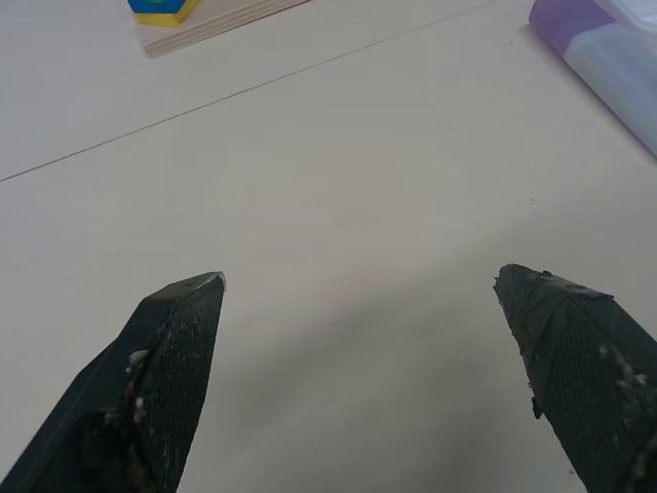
Find the distance between the spot at (33, 181) and the camera. Report lengths in millimetres. Leave out the unit.
235
Please tell me the depth of the spot at (533, 203) as seen from the camera. Report lengths in millimetres. Leave out the unit.
173
Looking at this photo, what's the depth of the spot at (372, 63) (millimetres)? Leave out the unit.
236
camera to the spot at (166, 440) distance pls
Report lengths in millimetres. Leave out the unit.
66
If I'm looking through this camera, how far away is the spot at (581, 28) (millimetres)? Leave out the unit.
199
If you stretched a string from the spot at (581, 28) straight to the spot at (33, 181), how long would it be (millimetres)? Leave out the unit.
308
